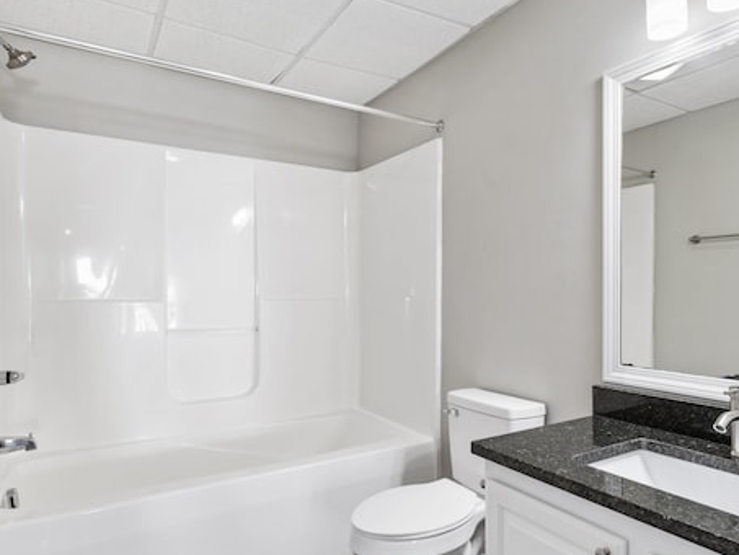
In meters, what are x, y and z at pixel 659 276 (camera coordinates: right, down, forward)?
(0.92, 0.00, 1.59)

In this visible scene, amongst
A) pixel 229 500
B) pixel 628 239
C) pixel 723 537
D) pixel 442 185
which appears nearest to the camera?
pixel 723 537

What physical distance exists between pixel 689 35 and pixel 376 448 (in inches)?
78.4

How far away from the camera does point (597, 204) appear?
1.77 meters

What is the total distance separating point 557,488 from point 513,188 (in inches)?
51.7

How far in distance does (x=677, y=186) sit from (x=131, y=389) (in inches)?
101

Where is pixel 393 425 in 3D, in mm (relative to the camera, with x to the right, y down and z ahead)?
(139, 818, 2829)

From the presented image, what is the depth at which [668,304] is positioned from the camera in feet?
5.11

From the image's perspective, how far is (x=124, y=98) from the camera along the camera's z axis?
110 inches

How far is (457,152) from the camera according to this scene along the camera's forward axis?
8.05 ft

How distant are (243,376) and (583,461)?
2129 millimetres

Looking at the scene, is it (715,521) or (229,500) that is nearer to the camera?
(715,521)

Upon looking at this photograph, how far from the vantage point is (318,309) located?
10.5 feet

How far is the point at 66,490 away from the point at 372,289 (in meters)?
1.80

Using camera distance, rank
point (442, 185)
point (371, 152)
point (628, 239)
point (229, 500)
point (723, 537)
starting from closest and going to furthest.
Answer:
point (723, 537), point (628, 239), point (229, 500), point (442, 185), point (371, 152)

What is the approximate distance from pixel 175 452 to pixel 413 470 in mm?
1221

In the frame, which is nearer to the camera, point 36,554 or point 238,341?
point 36,554

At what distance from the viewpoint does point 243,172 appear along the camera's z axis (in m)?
3.00

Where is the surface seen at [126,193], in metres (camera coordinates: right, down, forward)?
(-1.21, -0.42, 2.71)

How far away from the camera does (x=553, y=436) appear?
1.42m

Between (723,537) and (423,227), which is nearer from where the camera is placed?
(723,537)

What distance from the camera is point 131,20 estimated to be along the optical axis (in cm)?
233

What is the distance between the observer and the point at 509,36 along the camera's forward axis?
2.16 metres
